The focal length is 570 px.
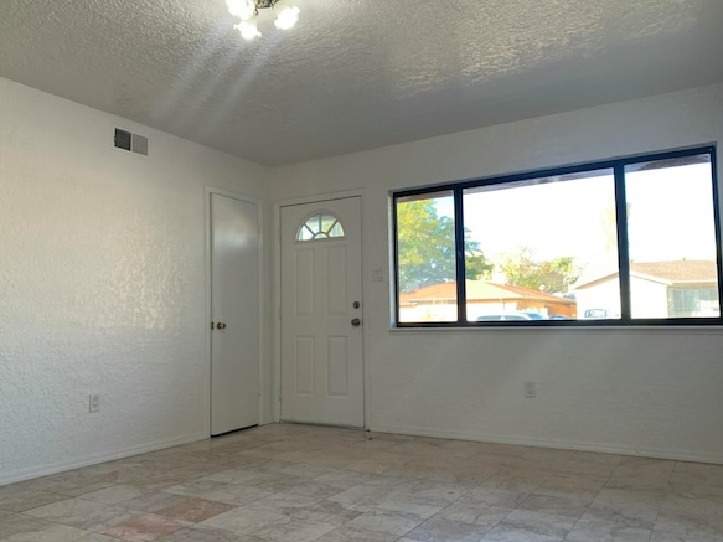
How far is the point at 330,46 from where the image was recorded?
10.3 ft

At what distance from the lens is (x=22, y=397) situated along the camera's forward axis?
3437 mm

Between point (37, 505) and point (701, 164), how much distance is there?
4.50 meters

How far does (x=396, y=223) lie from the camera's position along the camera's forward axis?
16.5 feet

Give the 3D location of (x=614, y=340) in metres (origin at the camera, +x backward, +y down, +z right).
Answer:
(-3.95, 0.48, 1.75)

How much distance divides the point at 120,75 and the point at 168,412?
2.44 meters

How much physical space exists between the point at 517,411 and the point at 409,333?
41.7 inches

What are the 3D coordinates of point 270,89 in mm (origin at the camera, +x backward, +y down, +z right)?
(-3697, -1170, -585)

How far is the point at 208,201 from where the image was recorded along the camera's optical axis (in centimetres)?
486

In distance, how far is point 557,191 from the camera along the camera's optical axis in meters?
4.33

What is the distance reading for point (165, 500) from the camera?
3.02 meters

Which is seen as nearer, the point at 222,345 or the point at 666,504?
the point at 666,504

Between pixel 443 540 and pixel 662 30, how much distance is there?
279 cm

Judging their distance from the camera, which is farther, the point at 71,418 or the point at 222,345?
the point at 222,345

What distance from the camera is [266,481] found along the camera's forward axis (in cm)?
335

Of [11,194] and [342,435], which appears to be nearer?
[11,194]

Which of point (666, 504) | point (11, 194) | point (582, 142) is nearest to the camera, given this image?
point (666, 504)

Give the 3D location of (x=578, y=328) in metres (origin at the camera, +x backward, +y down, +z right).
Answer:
(-4.08, 0.41, 1.55)

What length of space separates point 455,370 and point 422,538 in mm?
2169

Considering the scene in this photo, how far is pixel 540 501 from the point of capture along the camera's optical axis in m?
2.92

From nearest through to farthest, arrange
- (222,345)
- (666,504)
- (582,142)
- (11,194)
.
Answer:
(666,504) → (11,194) → (582,142) → (222,345)

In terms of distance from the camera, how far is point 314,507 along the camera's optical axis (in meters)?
2.86

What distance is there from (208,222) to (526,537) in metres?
3.48
